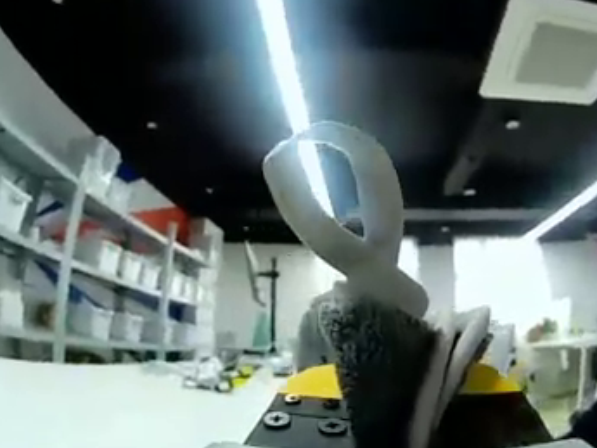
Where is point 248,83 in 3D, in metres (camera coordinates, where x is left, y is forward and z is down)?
(0.439, 2.771, -1.087)

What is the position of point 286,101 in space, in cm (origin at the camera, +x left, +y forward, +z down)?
(11.6, 263.4, -89.9)

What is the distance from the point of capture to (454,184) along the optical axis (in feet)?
13.558

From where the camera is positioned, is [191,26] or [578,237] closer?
[191,26]

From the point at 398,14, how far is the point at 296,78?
0.803 meters

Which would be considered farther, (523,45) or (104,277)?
(104,277)

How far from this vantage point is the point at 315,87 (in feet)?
9.196

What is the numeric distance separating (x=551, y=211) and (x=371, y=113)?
3795mm

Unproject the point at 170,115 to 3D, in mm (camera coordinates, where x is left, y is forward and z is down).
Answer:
(1239, 3197, -964)

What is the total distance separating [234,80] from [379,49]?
116.1 centimetres

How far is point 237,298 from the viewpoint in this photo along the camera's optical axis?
605.6 cm

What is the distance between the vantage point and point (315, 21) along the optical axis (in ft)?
7.062

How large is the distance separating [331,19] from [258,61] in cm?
66.1

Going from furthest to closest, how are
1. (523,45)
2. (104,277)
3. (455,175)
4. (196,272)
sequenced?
(196,272), (455,175), (104,277), (523,45)

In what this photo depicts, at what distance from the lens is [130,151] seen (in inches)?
149.67

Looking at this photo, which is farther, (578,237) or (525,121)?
(578,237)

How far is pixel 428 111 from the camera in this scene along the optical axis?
2901mm

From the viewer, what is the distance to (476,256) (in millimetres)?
5762

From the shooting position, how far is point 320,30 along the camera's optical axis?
2.217 meters

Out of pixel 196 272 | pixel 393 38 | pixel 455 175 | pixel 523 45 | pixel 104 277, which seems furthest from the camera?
pixel 196 272

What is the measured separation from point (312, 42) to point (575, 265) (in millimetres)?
5983

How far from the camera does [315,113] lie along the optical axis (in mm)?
3152

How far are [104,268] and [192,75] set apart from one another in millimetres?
1729
